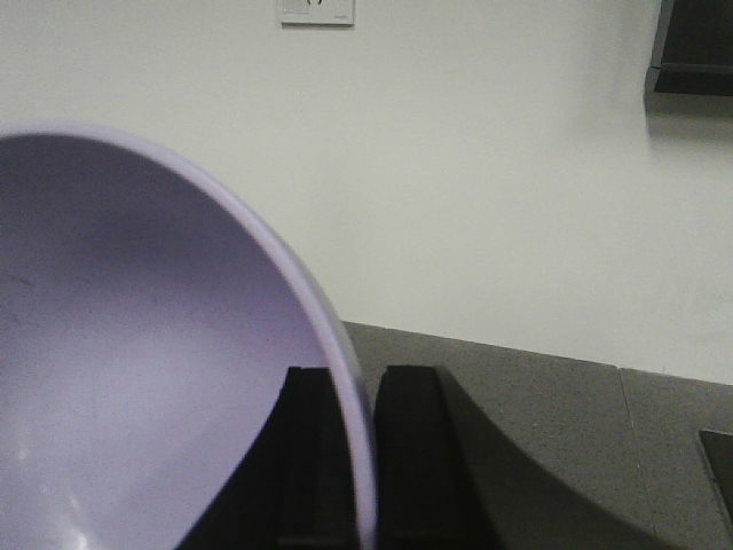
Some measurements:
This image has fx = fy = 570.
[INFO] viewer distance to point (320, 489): 79 millimeters.
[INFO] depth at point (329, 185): 693 millimeters.
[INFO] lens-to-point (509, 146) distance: 620 millimeters.
